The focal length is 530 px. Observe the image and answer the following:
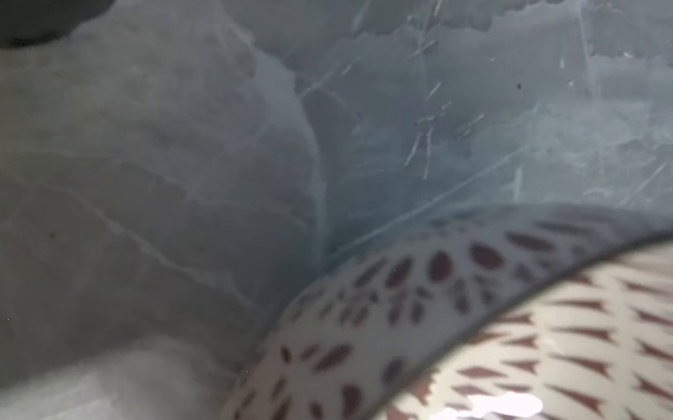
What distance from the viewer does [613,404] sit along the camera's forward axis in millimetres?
134

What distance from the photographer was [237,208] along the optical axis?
4.94 inches

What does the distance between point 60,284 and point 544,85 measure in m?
0.14

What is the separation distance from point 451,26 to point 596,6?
0.178ft

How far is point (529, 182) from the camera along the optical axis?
0.18m

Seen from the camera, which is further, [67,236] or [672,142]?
[672,142]

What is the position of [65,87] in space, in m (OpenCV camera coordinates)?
(-0.056, -0.024, 0.100)

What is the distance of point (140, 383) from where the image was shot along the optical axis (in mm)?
118

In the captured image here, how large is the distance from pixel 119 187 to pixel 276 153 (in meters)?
0.04

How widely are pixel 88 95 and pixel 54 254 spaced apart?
3.3cm

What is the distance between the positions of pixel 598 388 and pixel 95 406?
11.1 cm

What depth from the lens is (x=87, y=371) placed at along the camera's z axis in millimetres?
111

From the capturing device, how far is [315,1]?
5.05 inches

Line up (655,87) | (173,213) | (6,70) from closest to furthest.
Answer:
(6,70) → (173,213) → (655,87)

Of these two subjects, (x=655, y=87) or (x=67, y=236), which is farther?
(x=655, y=87)

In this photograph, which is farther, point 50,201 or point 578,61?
point 578,61

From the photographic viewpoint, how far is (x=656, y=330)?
0.12 meters

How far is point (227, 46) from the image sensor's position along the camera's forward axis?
0.12 metres

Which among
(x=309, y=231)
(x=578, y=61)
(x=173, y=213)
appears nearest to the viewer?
(x=173, y=213)

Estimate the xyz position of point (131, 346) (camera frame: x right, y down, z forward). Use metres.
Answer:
(-0.048, 0.030, 0.116)

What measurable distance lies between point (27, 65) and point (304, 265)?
0.08m

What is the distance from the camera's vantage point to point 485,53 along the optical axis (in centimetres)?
15.9

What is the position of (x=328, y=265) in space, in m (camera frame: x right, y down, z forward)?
(-0.004, 0.013, 0.142)
